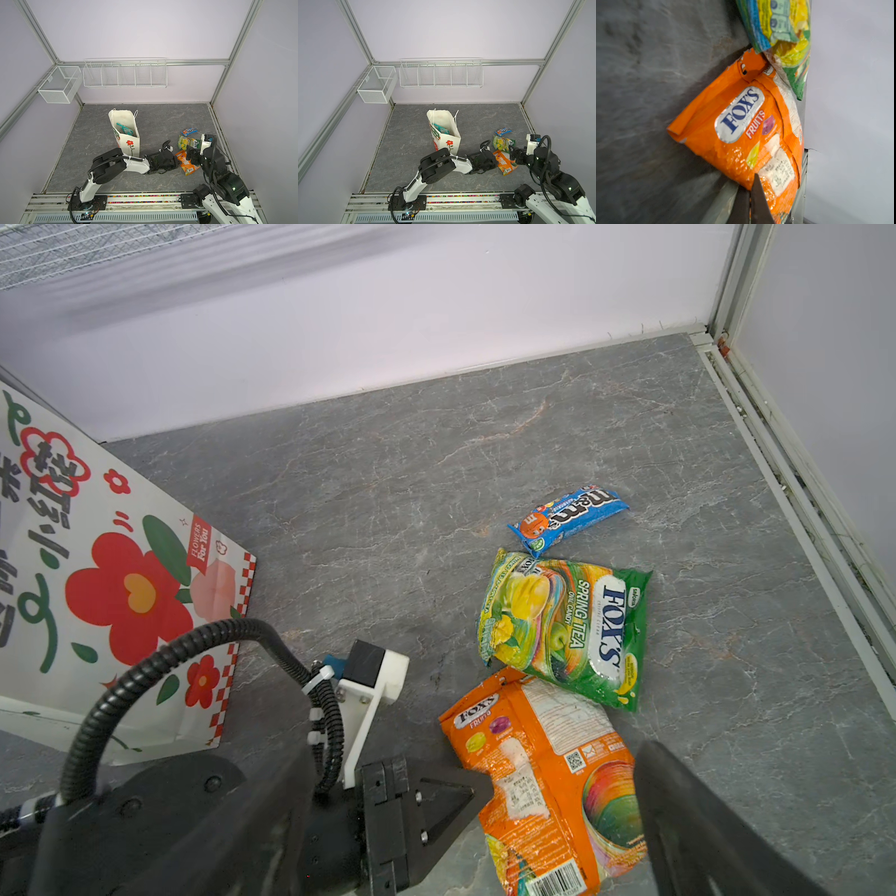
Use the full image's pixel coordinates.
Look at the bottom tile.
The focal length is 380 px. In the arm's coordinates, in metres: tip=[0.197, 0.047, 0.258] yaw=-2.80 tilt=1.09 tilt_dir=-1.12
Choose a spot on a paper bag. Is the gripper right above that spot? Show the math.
Paper bag: at (75, 572)
Spot straight below the gripper: (532, 806)
Gap right in the picture: about -0.309 m
Gap up in the picture: about 0.136 m
Picture right, in the arm's axes = (cos(yaw), sin(yaw)) = (cos(-2.80), sin(-2.80)) = (-0.942, -0.335)
Picture up, in the arm's axes = (-sin(yaw), cos(yaw)) = (0.335, -0.942)
Move = gap right * picture right + gap up * picture up = -0.309 * (-0.942, -0.335) + 0.136 * (0.335, -0.942) = (0.337, -0.025) m
New position = tip + move = (0.197, 0.047) + (0.337, -0.025) = (0.534, 0.022) m
Length of the move = sqrt(0.337^2 + (-0.025)^2) = 0.338 m
Lined up (within 0.02 m)? 0.338 >= 0.02, so no
